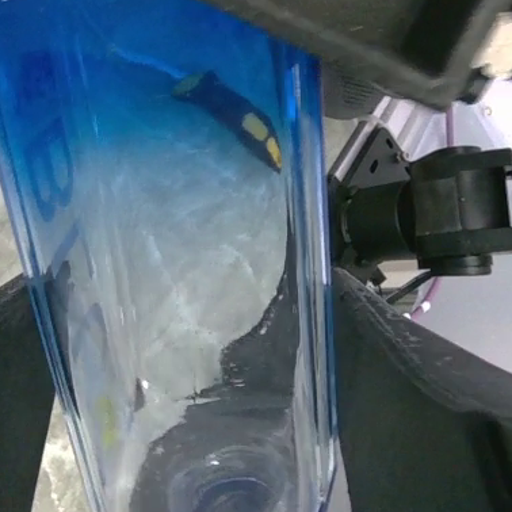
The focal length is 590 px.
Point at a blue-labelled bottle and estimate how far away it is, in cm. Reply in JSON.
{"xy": [151, 103], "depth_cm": 10.0}
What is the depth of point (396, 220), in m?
0.439
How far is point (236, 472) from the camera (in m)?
0.119
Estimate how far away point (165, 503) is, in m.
0.122
